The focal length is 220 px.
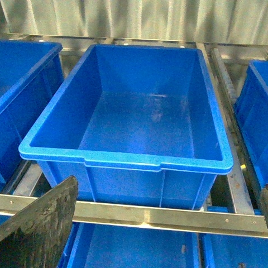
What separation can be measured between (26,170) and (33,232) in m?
0.494

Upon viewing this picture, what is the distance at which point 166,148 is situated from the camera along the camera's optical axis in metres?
0.596

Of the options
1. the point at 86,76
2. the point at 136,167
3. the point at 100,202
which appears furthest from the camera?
the point at 86,76

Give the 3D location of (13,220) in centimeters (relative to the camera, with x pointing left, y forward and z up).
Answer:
(3.8, 7.2, -2.7)

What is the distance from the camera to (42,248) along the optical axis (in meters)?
0.077

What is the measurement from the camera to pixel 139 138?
0.630 m

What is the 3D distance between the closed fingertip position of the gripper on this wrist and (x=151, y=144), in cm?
51.1

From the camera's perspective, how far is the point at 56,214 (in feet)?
0.271

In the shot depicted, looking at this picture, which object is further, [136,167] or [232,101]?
[232,101]

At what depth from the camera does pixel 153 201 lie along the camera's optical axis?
1.414ft

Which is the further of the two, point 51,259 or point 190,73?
point 190,73

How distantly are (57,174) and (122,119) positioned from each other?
1.079ft

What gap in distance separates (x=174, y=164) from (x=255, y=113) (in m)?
0.353

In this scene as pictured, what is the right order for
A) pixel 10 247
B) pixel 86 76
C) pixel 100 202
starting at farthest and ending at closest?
pixel 86 76 → pixel 100 202 → pixel 10 247

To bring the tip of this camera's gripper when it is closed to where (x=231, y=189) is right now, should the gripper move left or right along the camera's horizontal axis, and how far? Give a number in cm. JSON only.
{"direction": "right", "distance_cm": 18.4}

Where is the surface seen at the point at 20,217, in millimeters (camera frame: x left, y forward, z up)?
(37, 75, -27)

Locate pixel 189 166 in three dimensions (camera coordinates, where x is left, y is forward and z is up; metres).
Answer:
(-0.082, 0.329, -0.049)

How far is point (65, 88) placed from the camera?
509mm

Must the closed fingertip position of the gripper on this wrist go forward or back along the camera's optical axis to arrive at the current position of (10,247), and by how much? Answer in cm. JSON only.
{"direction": "back", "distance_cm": 3.7}

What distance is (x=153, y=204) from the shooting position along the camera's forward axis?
0.437 metres

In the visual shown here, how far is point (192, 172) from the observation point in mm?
369

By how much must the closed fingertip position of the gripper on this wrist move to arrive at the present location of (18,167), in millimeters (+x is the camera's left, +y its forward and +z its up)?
(280, 422, -55)

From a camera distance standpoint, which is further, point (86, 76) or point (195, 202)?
point (86, 76)

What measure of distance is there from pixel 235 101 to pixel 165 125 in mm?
236

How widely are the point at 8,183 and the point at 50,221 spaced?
479 millimetres

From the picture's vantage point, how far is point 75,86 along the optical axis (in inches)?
22.20

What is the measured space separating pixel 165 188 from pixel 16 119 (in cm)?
37.8
